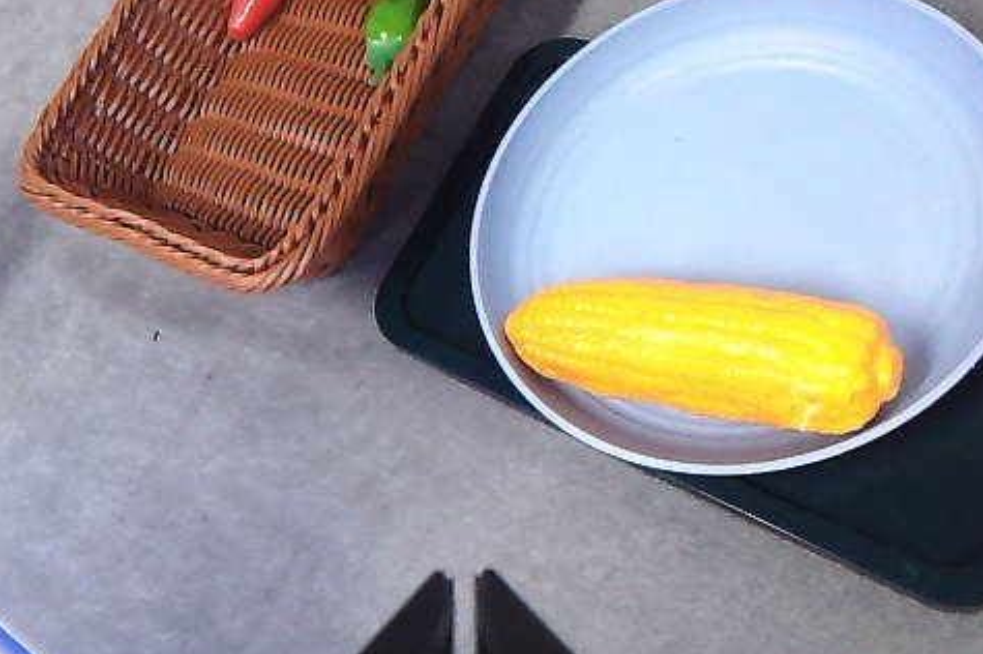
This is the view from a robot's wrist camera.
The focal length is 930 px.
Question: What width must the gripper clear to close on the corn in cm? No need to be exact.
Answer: A gripper closing on the corn needs an opening of about 4 centimeters.

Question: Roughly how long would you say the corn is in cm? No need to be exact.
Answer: The longest visible dimension of the corn is 13 centimeters.

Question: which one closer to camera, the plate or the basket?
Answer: Of the plate and the basket, nearest the camera position is the plate.

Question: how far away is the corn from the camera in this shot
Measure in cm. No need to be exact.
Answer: The estimated depth of the corn from the camera is 30 centimeters.

